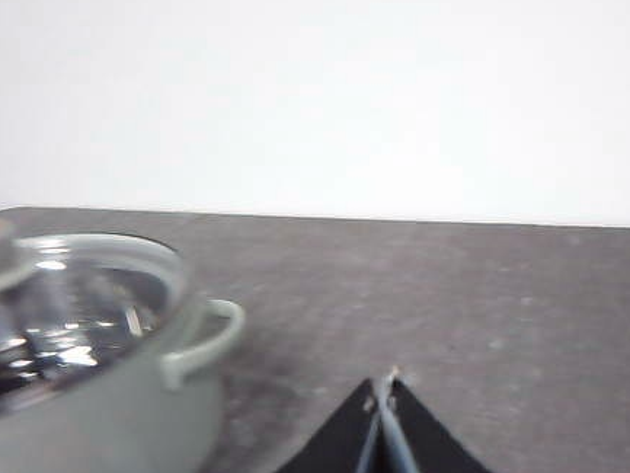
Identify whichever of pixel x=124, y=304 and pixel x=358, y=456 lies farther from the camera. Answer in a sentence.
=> Of pixel x=124, y=304 and pixel x=358, y=456, the one with the larger depth is pixel x=124, y=304.
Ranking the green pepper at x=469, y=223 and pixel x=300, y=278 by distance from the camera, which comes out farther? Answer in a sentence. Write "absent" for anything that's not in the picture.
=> absent
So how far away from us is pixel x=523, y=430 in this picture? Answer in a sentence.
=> The distance between the lens and pixel x=523, y=430 is 45.4 centimetres.
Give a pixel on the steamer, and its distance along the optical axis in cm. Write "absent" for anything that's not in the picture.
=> x=50, y=389, 34.6 centimetres
